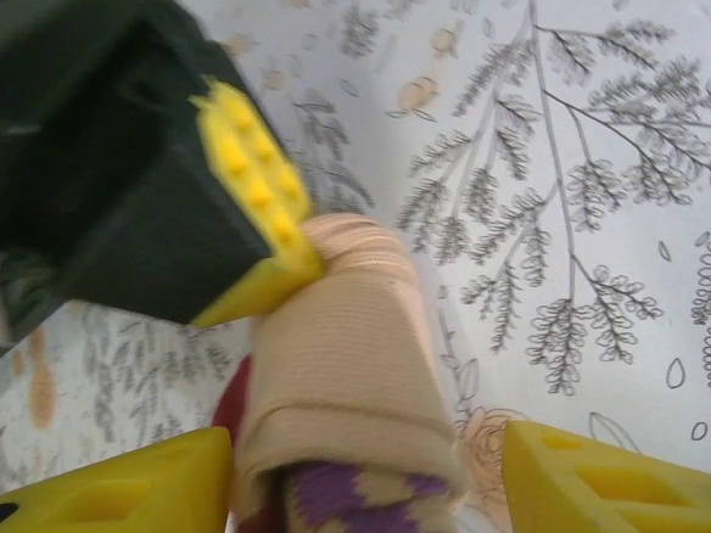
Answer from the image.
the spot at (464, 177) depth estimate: 14.9 cm
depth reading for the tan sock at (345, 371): 10.4 cm
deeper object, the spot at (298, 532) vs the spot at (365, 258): the spot at (365, 258)
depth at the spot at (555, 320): 12.8 cm
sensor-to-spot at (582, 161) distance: 12.8 cm
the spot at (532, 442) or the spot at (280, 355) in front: the spot at (532, 442)
